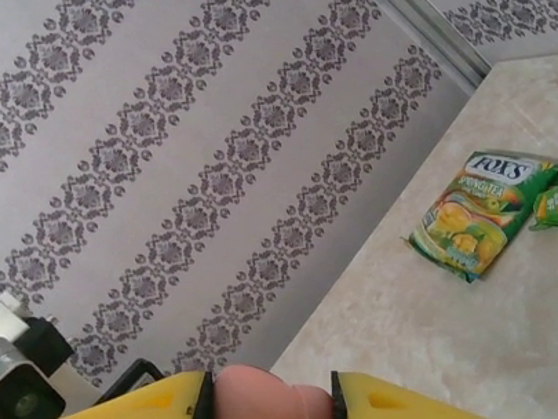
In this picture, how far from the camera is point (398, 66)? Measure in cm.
79.8

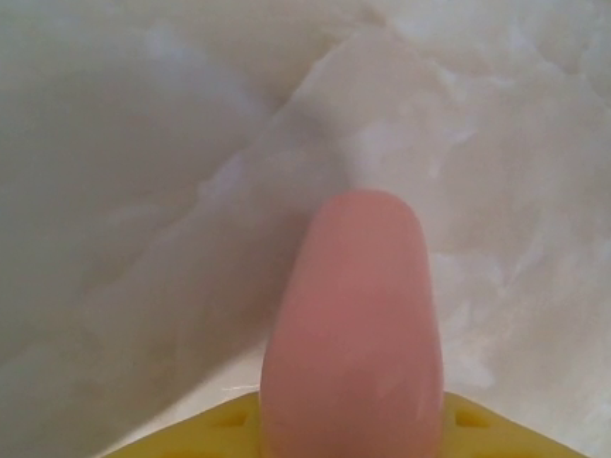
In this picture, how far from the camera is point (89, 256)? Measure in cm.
9.3

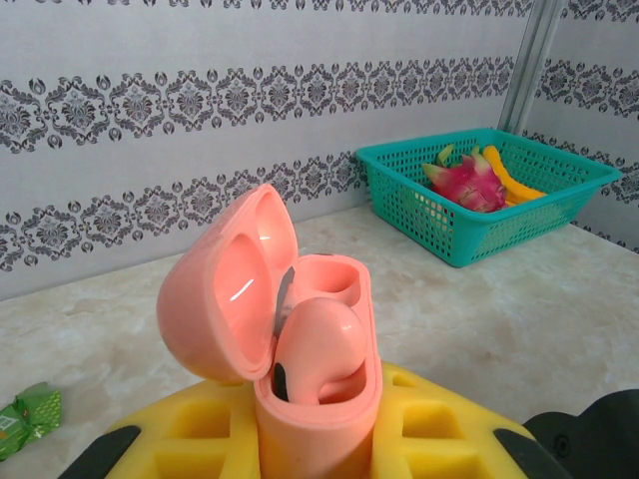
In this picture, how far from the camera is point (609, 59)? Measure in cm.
64.1

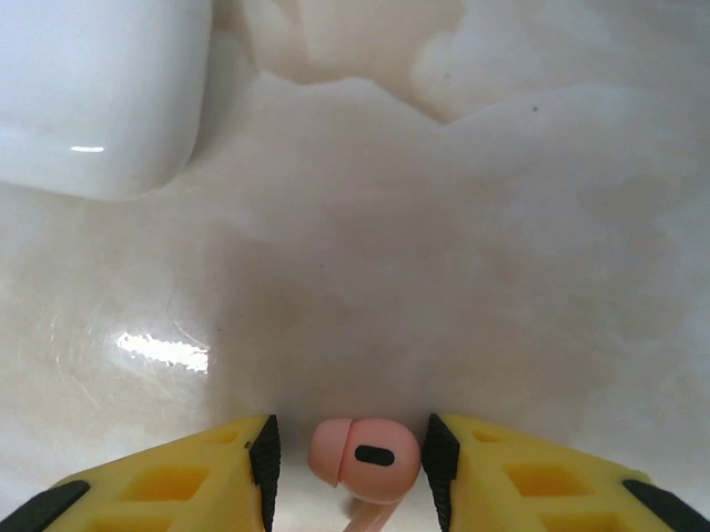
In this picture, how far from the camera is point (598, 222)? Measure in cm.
8.0

